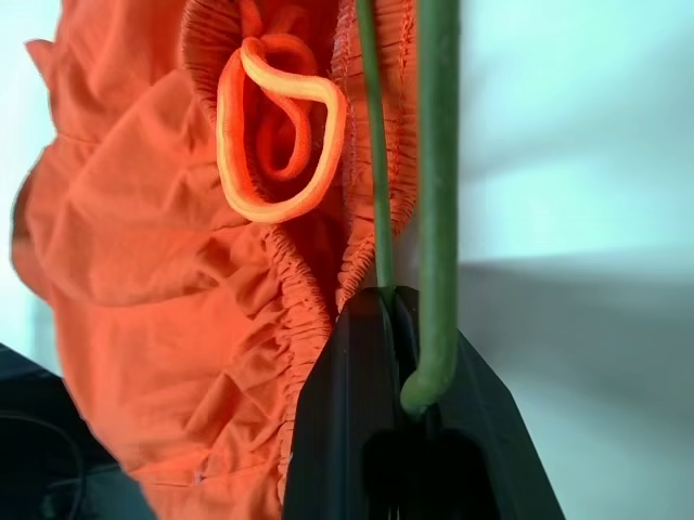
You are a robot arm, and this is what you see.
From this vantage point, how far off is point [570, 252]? 87 millimeters
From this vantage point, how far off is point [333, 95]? 84 millimeters
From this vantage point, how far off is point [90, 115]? 169 millimeters
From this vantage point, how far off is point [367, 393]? 64 millimeters
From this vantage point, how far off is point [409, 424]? 63 millimeters
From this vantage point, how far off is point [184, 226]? 138 millimeters
